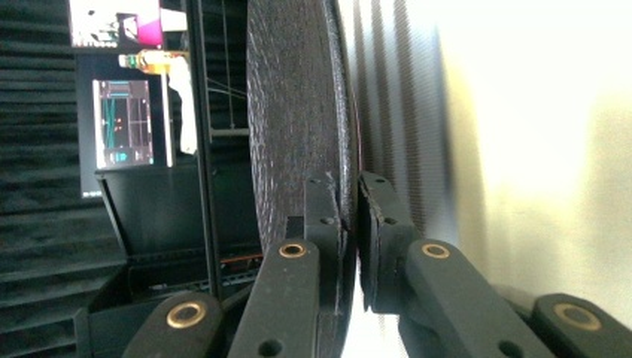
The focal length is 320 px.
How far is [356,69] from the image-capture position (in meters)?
0.217

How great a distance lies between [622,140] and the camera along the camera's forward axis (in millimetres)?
88

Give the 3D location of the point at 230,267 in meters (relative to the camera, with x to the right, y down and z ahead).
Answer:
(-0.412, 0.425, 1.556)

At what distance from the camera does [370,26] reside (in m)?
0.198

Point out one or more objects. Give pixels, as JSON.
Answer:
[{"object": "plate", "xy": [298, 112]}]

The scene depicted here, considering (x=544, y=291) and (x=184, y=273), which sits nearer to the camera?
(x=544, y=291)

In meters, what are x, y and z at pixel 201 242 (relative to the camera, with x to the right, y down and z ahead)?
(-0.520, 0.287, 1.473)

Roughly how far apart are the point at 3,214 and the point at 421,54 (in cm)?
202.5

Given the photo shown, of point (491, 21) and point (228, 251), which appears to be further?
point (228, 251)

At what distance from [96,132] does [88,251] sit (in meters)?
0.658

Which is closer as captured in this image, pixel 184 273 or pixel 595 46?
pixel 595 46

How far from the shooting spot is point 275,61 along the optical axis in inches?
7.75

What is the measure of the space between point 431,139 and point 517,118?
4.7cm

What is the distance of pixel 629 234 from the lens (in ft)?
0.289

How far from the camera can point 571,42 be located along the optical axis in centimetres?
9.6

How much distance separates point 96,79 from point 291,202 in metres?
1.505

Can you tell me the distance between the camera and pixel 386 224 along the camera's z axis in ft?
0.257

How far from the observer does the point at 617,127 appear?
0.088 metres
